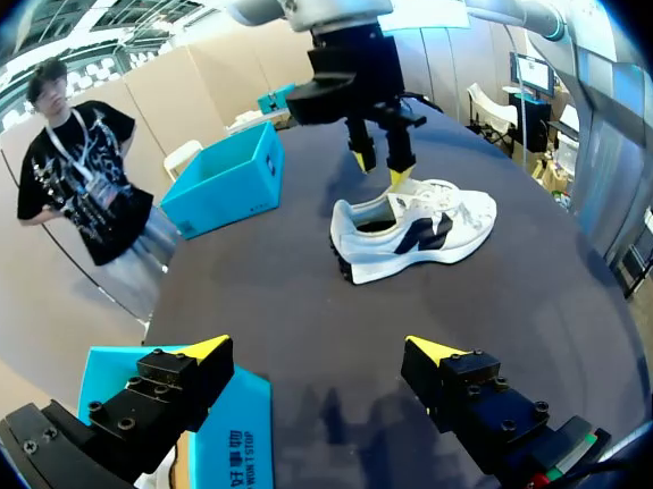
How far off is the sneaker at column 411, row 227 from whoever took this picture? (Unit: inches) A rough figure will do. 12 in.
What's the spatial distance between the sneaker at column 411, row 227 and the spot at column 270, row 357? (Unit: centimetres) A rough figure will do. 27 cm.
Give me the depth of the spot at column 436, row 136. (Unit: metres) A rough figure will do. 0.64 m.
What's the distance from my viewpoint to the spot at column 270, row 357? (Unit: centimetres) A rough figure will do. 32 cm.
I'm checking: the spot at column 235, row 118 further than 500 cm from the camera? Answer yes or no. No.
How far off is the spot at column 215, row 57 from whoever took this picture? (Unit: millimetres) 1760 mm.
